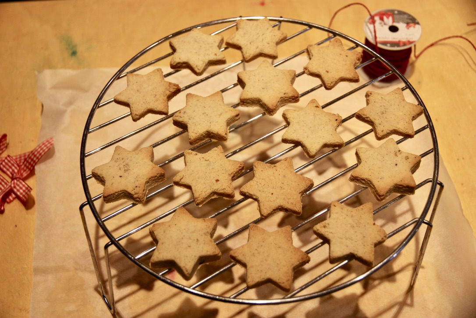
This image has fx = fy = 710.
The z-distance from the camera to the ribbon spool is 0.729 meters.
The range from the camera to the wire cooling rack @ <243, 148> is 0.631 meters.
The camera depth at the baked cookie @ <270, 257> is 0.561 meters.
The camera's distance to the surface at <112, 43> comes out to 0.816 meters.
